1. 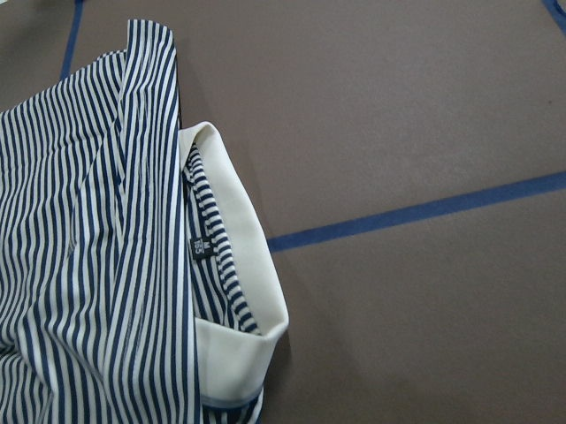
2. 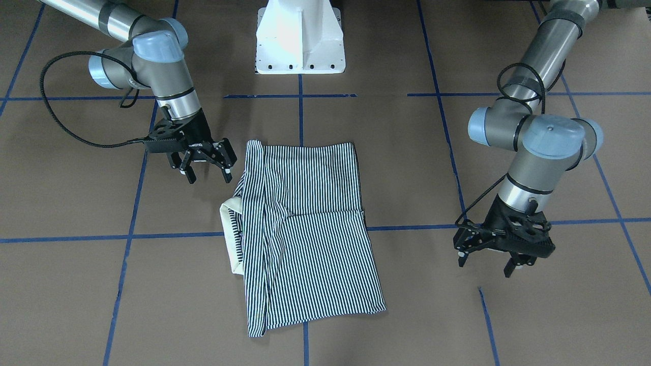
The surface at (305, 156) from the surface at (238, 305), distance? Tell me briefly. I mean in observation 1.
About 10.8 centimeters.
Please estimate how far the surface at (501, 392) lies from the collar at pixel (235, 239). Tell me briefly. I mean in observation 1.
Best guess: 15.7 centimeters.
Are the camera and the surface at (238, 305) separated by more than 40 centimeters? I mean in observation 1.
No.
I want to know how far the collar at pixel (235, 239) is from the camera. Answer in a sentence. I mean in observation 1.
That's 24.8 centimeters.
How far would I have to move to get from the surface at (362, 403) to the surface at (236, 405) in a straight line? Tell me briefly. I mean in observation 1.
~6.1 centimeters
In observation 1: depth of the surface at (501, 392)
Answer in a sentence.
The camera is 18.5 centimeters from the surface at (501, 392).
